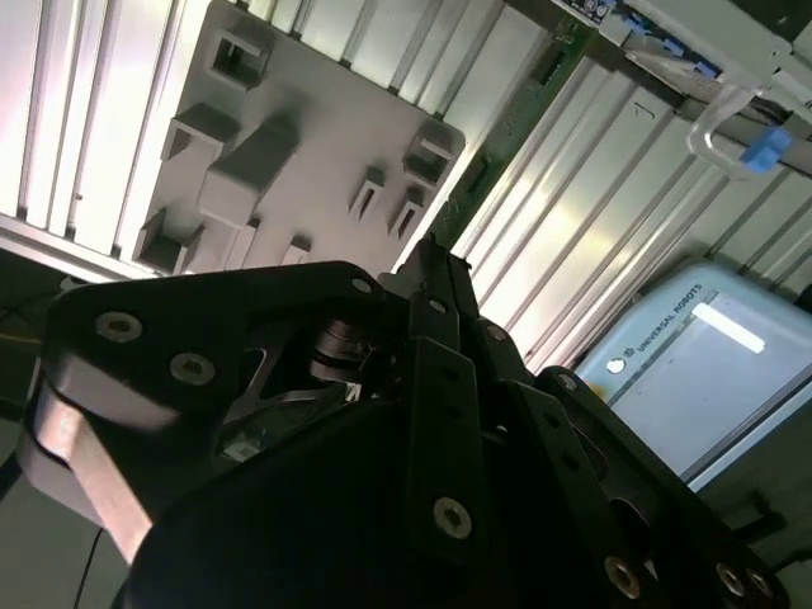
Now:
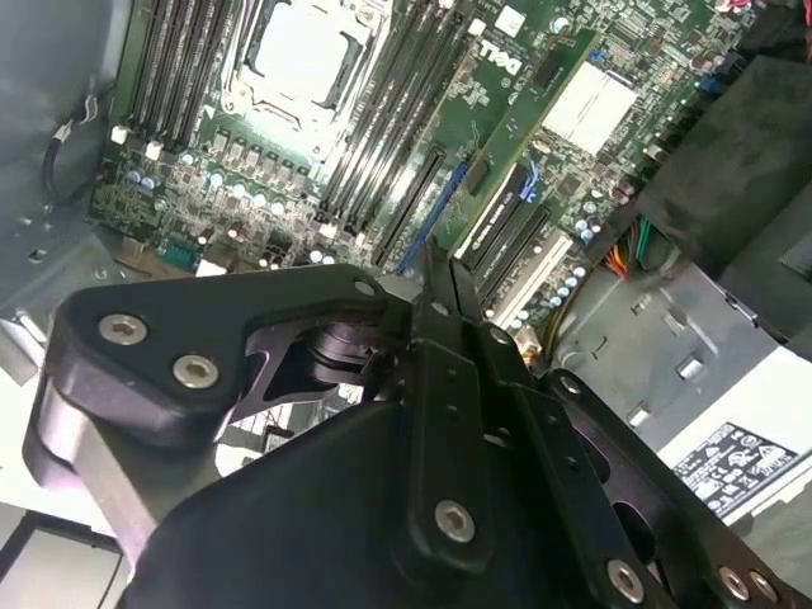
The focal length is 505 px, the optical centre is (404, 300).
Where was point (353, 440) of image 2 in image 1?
on the gripper
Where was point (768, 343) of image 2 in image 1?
out of view
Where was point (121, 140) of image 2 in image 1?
out of view
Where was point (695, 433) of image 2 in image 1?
out of view
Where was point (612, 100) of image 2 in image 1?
out of view
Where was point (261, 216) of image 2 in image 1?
out of view
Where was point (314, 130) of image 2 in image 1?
out of view
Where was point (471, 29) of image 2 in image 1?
out of view
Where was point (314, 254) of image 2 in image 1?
out of view
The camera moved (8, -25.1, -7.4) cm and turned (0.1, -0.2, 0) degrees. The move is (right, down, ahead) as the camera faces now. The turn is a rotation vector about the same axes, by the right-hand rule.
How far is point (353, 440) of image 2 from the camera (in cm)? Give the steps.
In image 1: it moves with the camera, so can't triangulate
Depth: about 8.0 cm
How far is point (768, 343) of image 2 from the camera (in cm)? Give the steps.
In image 1: out of view, so can't triangulate
Depth: about 22.1 cm
